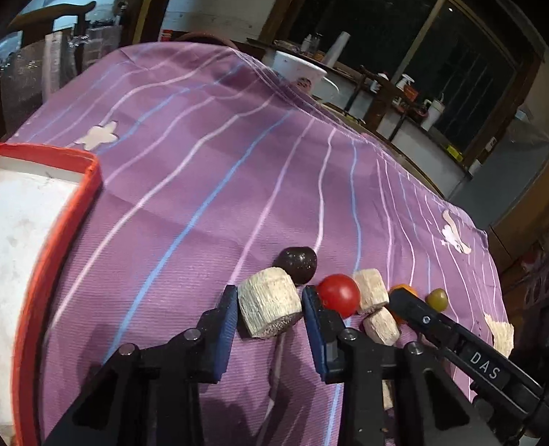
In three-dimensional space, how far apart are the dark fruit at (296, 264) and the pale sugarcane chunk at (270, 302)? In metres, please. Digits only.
0.041
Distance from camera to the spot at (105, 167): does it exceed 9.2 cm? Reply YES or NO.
YES
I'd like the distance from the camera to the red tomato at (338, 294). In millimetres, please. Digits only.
125
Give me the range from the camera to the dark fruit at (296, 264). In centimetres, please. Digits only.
13.8
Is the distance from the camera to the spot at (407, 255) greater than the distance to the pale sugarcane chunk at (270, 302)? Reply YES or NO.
YES
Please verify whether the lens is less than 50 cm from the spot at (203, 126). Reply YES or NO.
YES
